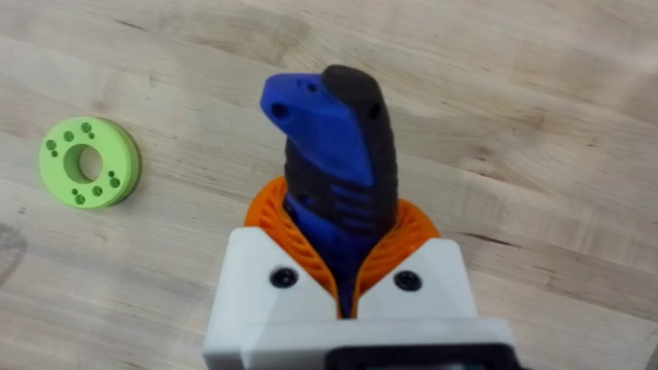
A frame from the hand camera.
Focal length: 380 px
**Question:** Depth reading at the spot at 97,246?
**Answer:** 0.380 m

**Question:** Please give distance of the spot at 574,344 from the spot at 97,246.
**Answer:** 0.488 m

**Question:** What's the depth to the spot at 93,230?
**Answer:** 0.379 m

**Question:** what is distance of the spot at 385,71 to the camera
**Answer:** 0.356 m

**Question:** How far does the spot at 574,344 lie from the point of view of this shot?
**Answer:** 0.373 m

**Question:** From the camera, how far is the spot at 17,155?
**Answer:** 0.375 m

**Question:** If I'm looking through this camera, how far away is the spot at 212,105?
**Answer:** 0.364 m

